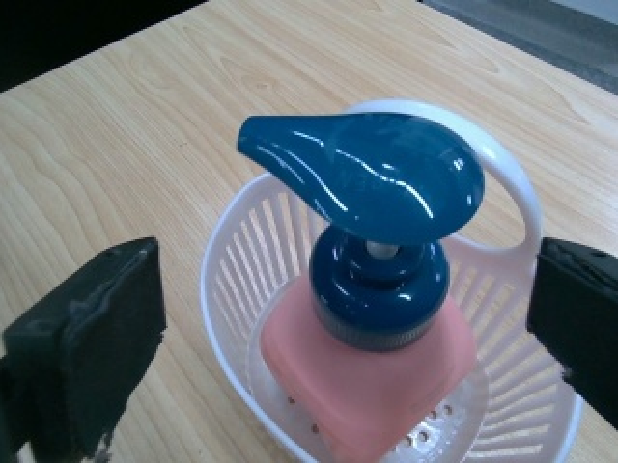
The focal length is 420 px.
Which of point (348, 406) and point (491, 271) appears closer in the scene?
point (348, 406)

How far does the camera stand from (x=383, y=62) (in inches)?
14.88

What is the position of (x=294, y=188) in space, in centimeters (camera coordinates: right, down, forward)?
(-0.3, -0.8, 8.1)

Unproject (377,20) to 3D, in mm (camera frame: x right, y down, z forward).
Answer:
(69, -212, 419)

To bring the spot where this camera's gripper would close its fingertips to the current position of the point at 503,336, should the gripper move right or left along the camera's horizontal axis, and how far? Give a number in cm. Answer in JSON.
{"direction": "right", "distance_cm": 7.4}

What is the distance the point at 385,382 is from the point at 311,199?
7.0 centimetres

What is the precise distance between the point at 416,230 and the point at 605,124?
0.33 m

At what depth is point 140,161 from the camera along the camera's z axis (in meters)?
0.33

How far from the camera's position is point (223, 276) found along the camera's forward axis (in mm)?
168

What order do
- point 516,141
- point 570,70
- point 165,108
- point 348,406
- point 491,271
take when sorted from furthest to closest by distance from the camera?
point 570,70, point 165,108, point 516,141, point 491,271, point 348,406

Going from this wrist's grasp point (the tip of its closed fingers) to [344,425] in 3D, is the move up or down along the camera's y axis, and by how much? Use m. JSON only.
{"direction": "down", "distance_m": 0.055}

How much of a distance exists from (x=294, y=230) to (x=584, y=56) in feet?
5.24

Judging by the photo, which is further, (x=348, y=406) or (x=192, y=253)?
(x=192, y=253)

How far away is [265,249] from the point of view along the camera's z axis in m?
0.20

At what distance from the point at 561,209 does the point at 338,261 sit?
0.761ft

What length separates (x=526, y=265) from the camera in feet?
0.47

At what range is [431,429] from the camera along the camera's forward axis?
0.672 feet

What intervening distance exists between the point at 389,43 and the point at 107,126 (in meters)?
0.27

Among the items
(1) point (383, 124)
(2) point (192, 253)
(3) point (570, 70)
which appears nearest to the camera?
(1) point (383, 124)

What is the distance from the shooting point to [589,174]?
0.29m

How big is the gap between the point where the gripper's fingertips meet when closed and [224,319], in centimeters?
7.6

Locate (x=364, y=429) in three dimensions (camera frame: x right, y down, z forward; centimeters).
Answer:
(1.7, 6.2, 13.1)

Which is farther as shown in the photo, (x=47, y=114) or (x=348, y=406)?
(x=47, y=114)

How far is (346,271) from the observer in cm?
10.6

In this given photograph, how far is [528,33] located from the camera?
1475 millimetres

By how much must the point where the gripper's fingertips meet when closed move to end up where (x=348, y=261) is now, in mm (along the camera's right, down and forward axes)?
(1, 1, -9)

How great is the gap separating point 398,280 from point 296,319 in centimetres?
4.8
